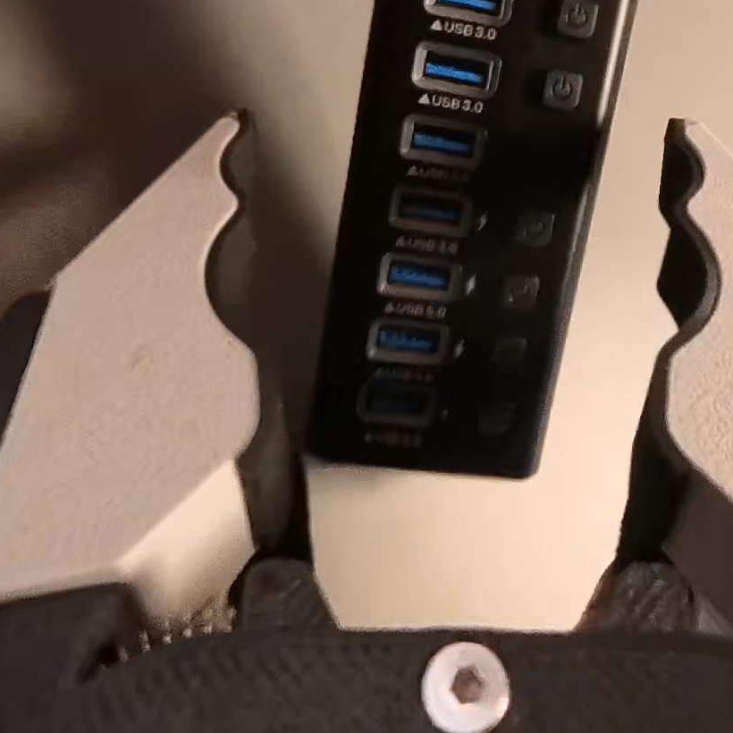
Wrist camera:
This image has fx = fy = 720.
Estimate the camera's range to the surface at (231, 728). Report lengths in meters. 0.057 m
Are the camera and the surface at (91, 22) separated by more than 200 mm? No
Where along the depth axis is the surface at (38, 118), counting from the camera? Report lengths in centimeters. 16.4 cm
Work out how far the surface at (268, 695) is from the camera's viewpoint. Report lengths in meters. 0.059 m
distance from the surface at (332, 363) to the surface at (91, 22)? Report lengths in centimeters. 10.4 cm
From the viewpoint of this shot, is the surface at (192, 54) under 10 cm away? No
